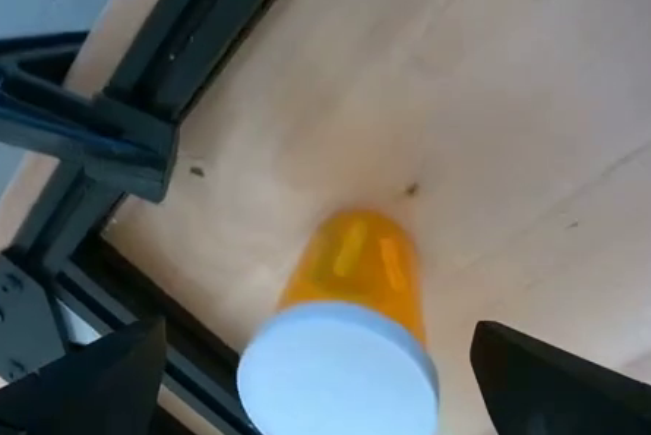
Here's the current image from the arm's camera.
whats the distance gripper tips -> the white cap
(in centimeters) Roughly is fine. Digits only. 1
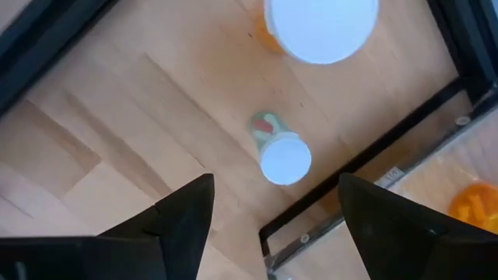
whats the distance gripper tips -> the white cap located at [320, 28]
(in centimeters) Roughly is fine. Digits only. 7
